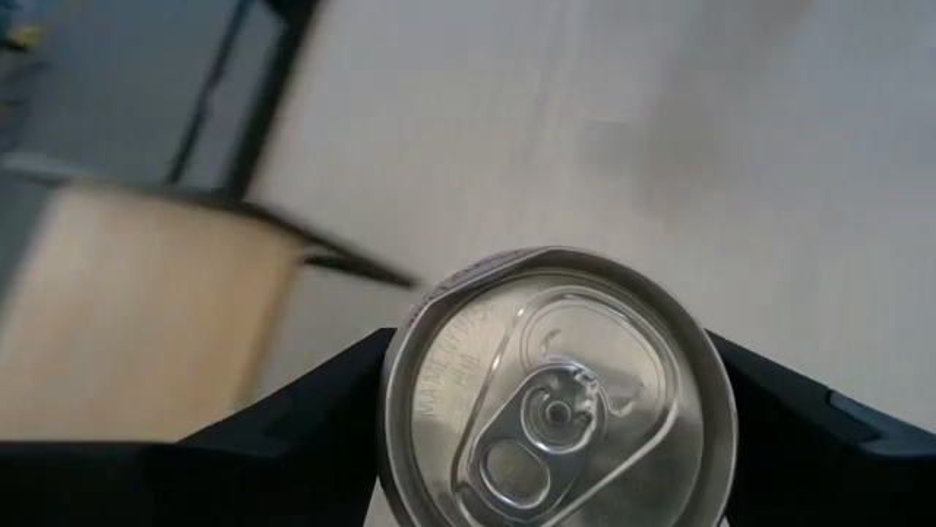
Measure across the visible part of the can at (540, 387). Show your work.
Real size: about 5.7 cm
Edge pixels: (382, 387), (730, 387)
Size in pixels = 730 - 382 = 348 px
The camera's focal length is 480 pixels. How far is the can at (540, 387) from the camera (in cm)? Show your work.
Distance = focal length * real size / size in pixels = 480 * 5.7 / 348 = 7.9 cm
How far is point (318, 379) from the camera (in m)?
0.08
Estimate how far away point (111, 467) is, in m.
0.04
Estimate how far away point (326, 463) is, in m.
0.07
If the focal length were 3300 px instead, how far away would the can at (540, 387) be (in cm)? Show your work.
Distance = focal length * real size / size in pixels = 3300 * 5.7 / 348 = 54.1 cm
